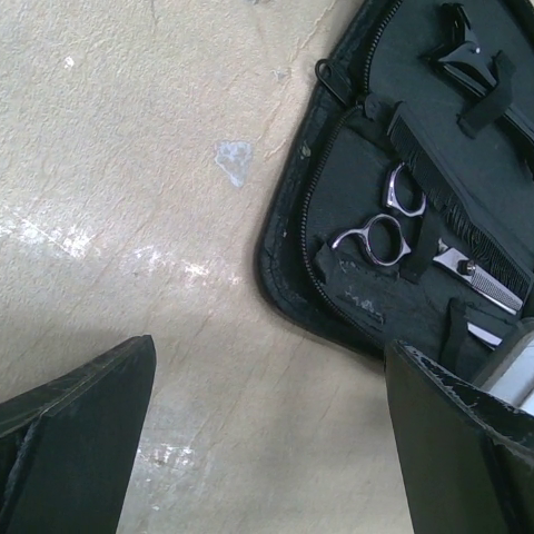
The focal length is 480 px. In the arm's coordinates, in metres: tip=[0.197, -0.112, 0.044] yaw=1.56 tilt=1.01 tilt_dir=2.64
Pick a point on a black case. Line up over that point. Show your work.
Black case: pixel (366, 305)
Where the gripper would land: (209, 335)
Offset right in the picture ≈ 0.076 m
Offset up in the picture ≈ 0.009 m
Picture right, in the arm's axes = (cos(yaw), sin(yaw)) = (cos(1.56), sin(1.56)) = (0.011, 1.000)
Picture up, in the arm's axes = (-sin(yaw), cos(yaw)) = (-1.000, 0.011)
Move = offset right * picture right + offset up * picture up = 0.076 * (0.011, 1.000) + 0.009 * (-1.000, 0.011) = (-0.008, 0.076) m
New position = tip + move = (0.197, -0.112) + (-0.008, 0.076) = (0.189, -0.036) m
Distance to move = sqrt((-0.008)^2 + 0.076^2) = 0.076 m
Lined up already (within 0.02 m)? 0.076 >= 0.02, so no
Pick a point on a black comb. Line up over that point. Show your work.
Black comb: pixel (434, 177)
Where the gripper would land: (209, 335)
Offset right in the picture ≈ 0.116 m
Offset up in the picture ≈ 0.071 m
Picture right, in the arm's axes = (cos(yaw), sin(yaw)) = (cos(1.56), sin(1.56)) = (0.011, 1.000)
Picture up, in the arm's axes = (-sin(yaw), cos(yaw)) = (-1.000, 0.011)
Move = offset right * picture right + offset up * picture up = 0.116 * (0.011, 1.000) + 0.071 * (-1.000, 0.011) = (-0.070, 0.117) m
New position = tip + move = (0.197, -0.112) + (-0.070, 0.117) = (0.127, 0.005) m
Distance to move = sqrt((-0.070)^2 + 0.117^2) = 0.136 m
Lined up already (within 0.02 m)? 0.136 >= 0.02, so no
